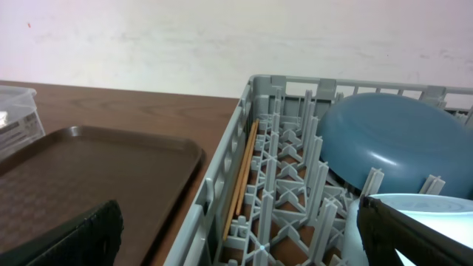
[INFO] lens-to-brown tray near (x=89, y=165) distance (inches): 15
[INFO] the brown tray near (x=89, y=165) horizontal side vs hand: left
